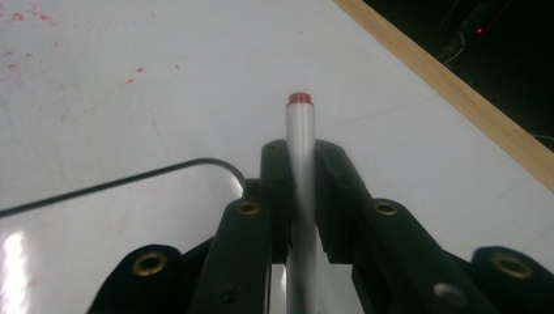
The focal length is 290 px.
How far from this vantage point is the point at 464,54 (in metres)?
1.606

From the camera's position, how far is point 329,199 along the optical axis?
0.080 m

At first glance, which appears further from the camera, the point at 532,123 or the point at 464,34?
the point at 464,34

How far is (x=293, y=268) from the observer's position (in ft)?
0.308

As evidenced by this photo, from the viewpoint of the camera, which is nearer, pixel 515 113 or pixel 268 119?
pixel 268 119

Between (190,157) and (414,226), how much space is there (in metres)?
0.117

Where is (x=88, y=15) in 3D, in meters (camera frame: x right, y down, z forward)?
(-0.137, -0.103, 0.205)

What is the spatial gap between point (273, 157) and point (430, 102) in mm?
206

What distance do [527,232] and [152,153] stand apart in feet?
0.743

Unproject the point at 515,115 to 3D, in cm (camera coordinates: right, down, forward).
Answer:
(117.3, -20.1, 138.3)

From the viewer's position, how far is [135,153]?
0.144 meters

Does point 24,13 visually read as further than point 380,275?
Yes

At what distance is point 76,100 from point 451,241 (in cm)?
22.2

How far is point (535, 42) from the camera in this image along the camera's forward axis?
4.263 feet

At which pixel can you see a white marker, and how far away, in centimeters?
(299, 131), 9.6 centimeters

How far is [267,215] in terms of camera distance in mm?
69

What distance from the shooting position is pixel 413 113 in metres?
0.227

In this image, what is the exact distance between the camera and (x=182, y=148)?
0.502ft
